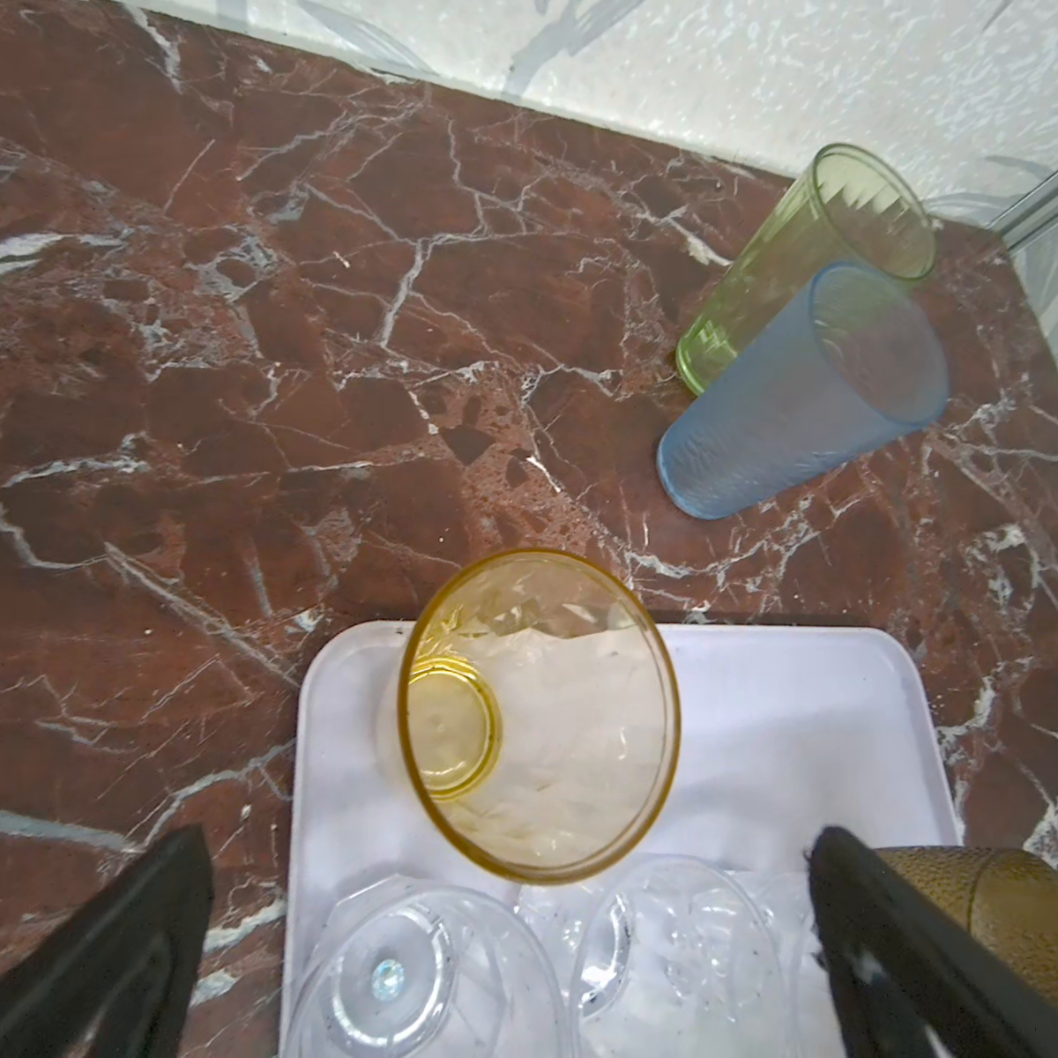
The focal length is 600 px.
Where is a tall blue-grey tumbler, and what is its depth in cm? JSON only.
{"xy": [839, 380], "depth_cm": 25.5}
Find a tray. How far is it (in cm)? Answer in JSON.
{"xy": [810, 736], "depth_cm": 35.9}
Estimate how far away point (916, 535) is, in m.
0.454
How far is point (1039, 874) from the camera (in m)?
0.256
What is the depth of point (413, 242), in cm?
37.6
